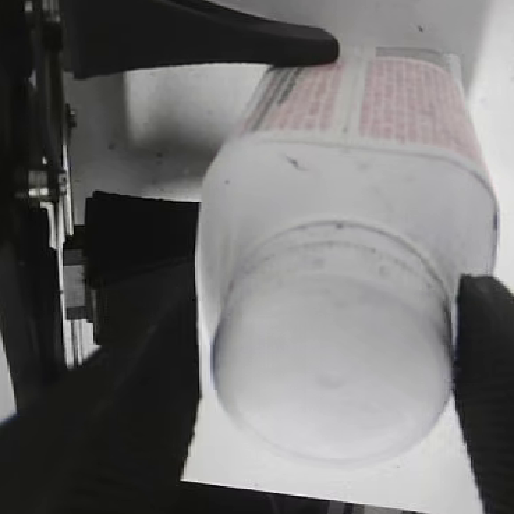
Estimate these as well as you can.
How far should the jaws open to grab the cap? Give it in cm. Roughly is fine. About 4 centimeters.
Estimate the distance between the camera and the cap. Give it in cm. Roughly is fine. About 10 centimeters.
